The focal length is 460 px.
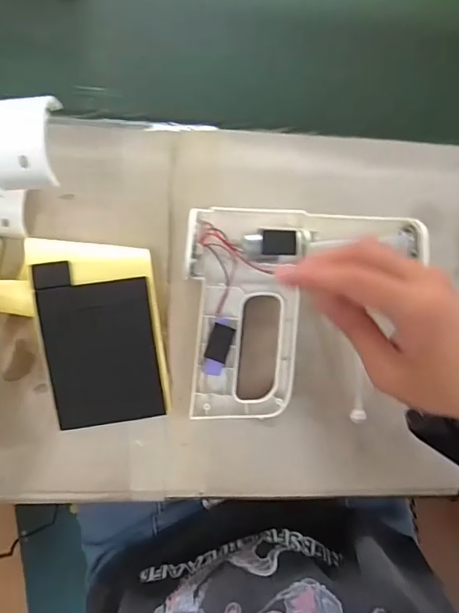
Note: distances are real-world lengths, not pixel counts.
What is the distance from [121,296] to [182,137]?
16.8cm

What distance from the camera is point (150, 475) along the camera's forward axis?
400 millimetres

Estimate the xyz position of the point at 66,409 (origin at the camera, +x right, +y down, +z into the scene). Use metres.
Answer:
(-0.138, 0.087, 0.390)

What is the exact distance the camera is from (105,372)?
396 mm

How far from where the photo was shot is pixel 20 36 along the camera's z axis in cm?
49.6

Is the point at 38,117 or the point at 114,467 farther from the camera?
the point at 114,467

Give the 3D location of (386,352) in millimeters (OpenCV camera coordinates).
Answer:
(91, 27, 270)

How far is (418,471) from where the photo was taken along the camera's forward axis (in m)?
0.433

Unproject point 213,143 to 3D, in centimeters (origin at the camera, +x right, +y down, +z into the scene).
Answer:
(-1.6, -15.6, 44.5)

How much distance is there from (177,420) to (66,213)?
0.704ft

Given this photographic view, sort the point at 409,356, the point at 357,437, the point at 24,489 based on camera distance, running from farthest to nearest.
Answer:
the point at 357,437, the point at 24,489, the point at 409,356

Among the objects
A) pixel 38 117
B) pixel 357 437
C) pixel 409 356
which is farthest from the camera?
pixel 357 437

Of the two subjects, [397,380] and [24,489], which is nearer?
[397,380]

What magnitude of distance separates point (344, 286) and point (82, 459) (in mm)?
275

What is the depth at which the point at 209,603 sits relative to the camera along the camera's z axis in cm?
37.1

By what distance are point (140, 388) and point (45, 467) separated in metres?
0.103

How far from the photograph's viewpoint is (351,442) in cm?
42.9

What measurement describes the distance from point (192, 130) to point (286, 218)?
130mm

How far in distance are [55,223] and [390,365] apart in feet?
1.034

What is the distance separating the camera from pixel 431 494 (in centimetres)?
42.2

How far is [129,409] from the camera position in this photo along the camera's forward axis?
403 mm

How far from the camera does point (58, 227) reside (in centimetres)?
42.3
